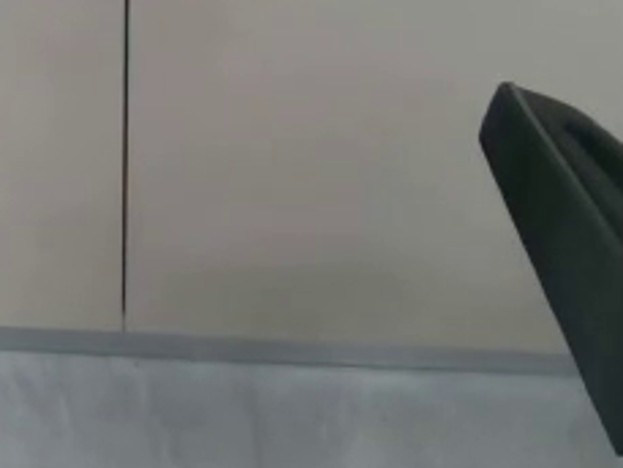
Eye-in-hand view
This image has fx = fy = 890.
The cabinet doors seen at column 129, row 66 is how far from the camera? Roughly is fine. Spell it out.
=> forty-nine centimetres
How far off is point column 344, row 265 from whoever took this picture? Roughly is fine. Spell it out.
=> sixty-five centimetres
Depth ordering question: point column 72, row 178 in front of point column 316, row 273 relative to the camera? (Y/N)
=> Y
Point column 540, row 66 nearer to the lens than point column 74, row 338? (Y/N)
=> Y
Please determine whether point column 156, row 148 is closer to the camera than point column 450, row 289. (Y/N)
=> Y
